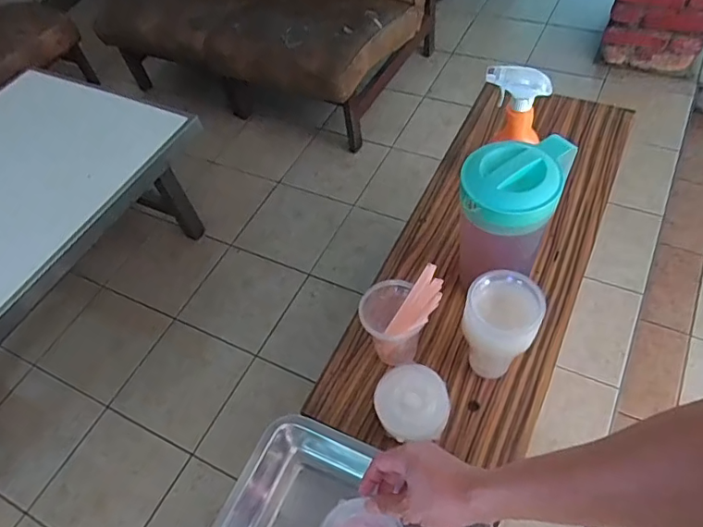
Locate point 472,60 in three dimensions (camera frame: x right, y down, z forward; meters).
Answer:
(0.458, -0.770, 2.028)

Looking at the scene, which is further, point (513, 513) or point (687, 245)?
point (687, 245)

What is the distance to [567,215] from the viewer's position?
2.935 ft

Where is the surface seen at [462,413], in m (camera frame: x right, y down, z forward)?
(0.148, 0.202, 0.717)

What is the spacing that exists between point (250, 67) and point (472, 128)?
0.944 metres

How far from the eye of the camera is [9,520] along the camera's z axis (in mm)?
1275

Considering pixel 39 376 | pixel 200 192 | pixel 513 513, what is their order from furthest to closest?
pixel 200 192
pixel 39 376
pixel 513 513

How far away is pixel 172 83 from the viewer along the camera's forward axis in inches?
85.68

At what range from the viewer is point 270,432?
68.6cm

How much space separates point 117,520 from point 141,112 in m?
1.022

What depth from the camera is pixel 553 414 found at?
1.266 meters

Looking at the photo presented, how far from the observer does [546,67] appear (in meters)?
1.985

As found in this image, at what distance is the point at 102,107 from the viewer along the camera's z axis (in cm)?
142.5

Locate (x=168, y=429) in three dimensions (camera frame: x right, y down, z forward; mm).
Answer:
(-472, 429, 1380)

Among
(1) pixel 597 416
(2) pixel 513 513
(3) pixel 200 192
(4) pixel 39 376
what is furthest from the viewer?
(3) pixel 200 192

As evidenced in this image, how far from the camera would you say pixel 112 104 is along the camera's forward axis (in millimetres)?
1428

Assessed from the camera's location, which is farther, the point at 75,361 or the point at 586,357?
the point at 75,361

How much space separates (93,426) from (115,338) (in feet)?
0.854

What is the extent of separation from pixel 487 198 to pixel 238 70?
131.7cm

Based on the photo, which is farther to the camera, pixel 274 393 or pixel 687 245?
pixel 687 245

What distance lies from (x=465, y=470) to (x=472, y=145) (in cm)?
66.5

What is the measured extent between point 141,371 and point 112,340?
0.147 m

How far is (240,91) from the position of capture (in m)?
1.934
